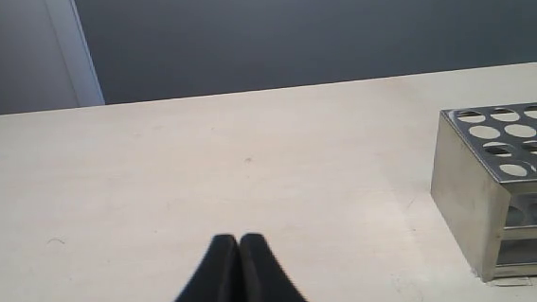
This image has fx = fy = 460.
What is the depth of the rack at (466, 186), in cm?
38.9
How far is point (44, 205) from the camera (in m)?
0.505
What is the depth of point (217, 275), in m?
0.094
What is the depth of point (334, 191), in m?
0.464
